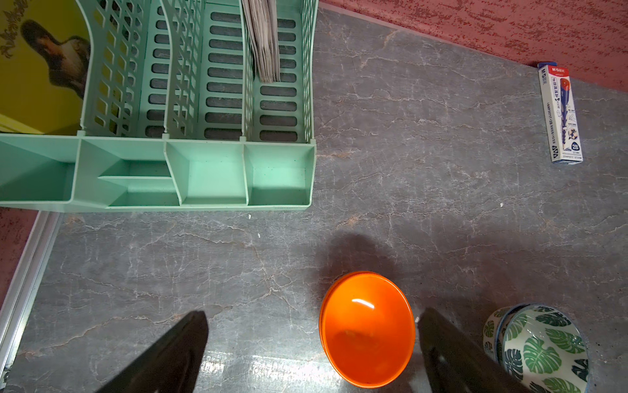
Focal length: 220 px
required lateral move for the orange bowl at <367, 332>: right
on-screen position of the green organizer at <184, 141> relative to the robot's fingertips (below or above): above
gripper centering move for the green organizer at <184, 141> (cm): left 13.7, up 2.9
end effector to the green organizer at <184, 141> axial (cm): 17.4
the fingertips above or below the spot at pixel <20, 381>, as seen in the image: above
